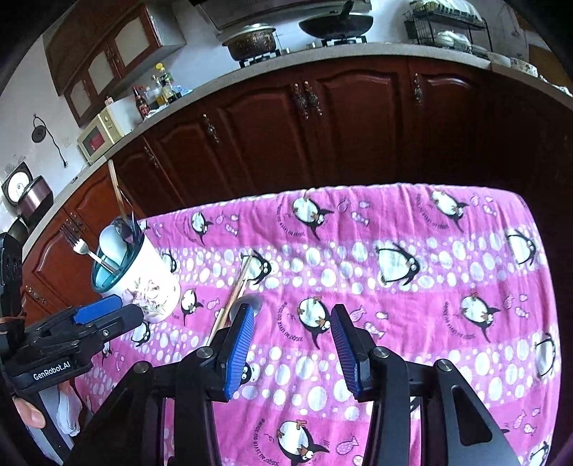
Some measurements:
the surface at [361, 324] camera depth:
22 centimetres.
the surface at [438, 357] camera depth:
16 centimetres.
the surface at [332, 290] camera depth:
25 centimetres.
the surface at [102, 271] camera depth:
26 centimetres.
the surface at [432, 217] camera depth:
23 centimetres.
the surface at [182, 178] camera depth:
102 centimetres.
